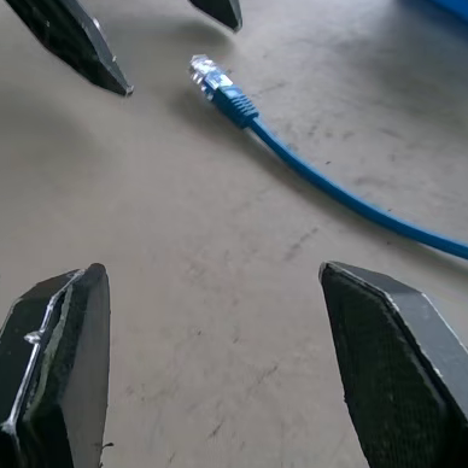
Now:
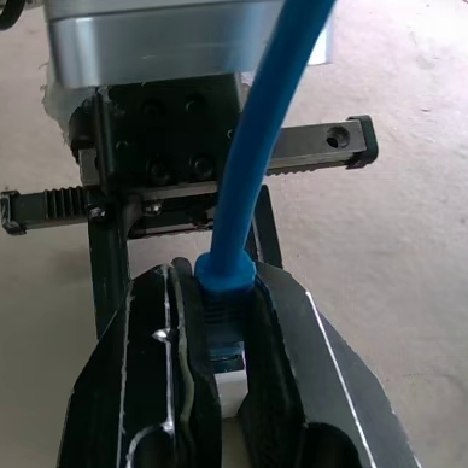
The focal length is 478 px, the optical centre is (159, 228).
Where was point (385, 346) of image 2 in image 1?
[254, 42]
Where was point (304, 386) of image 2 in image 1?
on the gripper
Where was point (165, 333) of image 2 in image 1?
on the gripper
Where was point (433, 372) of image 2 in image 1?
[283, 46]
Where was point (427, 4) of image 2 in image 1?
out of view
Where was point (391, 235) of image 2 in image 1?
out of view
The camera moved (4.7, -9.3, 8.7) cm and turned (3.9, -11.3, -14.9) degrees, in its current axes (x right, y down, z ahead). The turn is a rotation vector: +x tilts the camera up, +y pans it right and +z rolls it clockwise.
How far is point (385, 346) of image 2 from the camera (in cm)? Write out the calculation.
Same point in image 1: (254, 42)
Lens distortion: small
Corrected for the turn = (254, 42) rotated by (-3.9, 11.3, 14.9) degrees = (397, 111)
Parallax in y = 111 - 346 = -235 px
Pixels from centre = 111 - 228 = -117 px
Depth = (focal length · move down - pixels from centre · move ahead) / parallax = (478 · (-9.3) - (-117) · 8.7) / (-235) = (-4445.4 - (-1017.9)) / (-235) = -3427.5 / (-235) = 14.6 cm
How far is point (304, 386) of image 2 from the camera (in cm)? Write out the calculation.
Same point in image 1: it moves with the camera, so can't triangulate
Depth ≈ 6.1 cm
